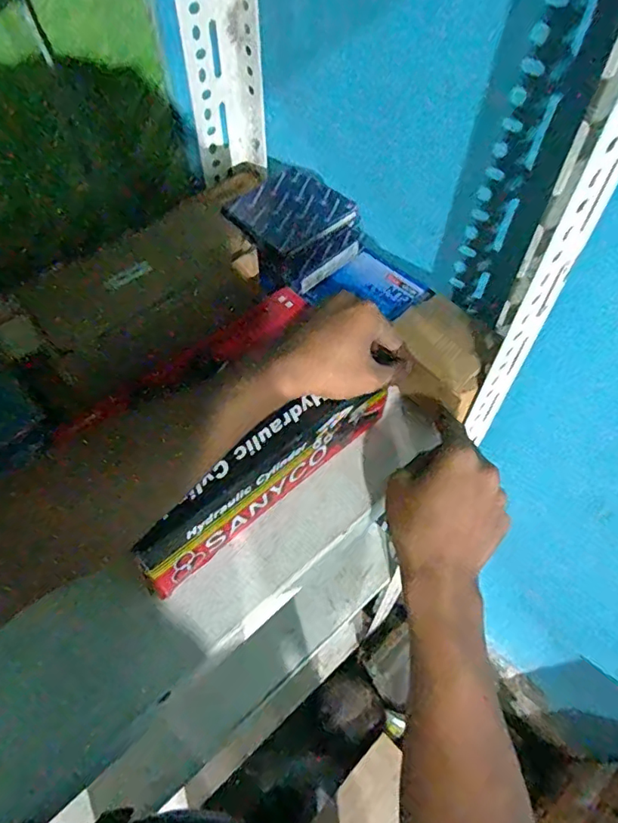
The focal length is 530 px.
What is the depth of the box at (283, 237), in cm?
58.8
